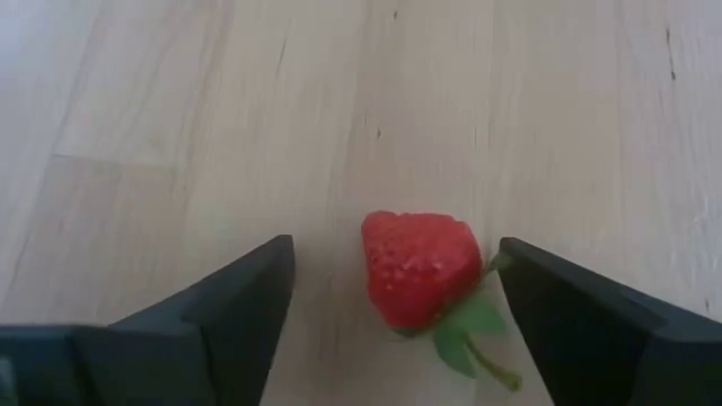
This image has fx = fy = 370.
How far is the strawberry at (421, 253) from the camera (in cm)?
10.3
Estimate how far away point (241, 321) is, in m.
0.08
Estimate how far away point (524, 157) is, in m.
0.13
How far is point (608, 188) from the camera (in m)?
0.13
